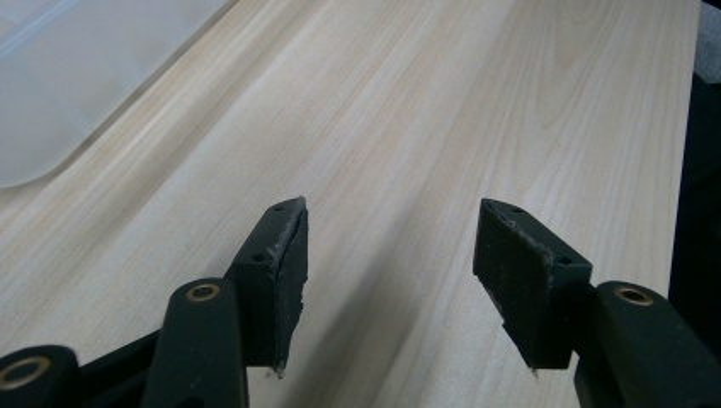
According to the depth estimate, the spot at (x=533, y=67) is 18.4cm from the camera.
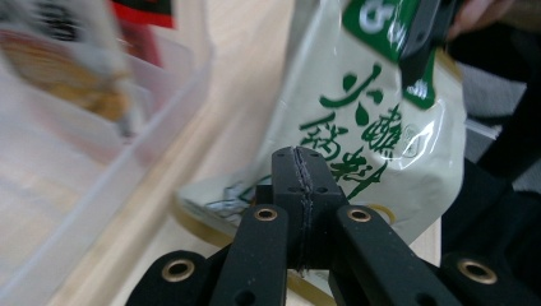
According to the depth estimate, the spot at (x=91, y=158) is 20.3cm from the camera.
